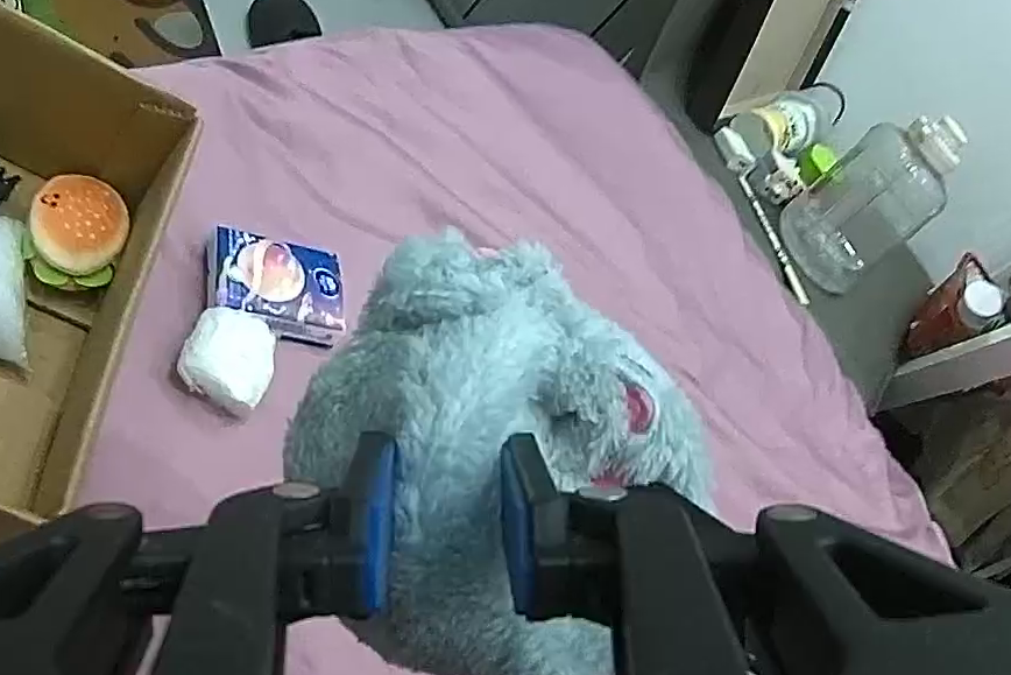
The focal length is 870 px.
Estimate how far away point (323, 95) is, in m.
0.54
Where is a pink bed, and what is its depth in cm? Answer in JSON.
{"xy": [485, 159], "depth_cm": 59.9}
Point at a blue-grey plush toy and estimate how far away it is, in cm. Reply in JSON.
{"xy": [496, 357], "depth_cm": 15.3}
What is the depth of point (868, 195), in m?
0.80
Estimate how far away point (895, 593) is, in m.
0.08
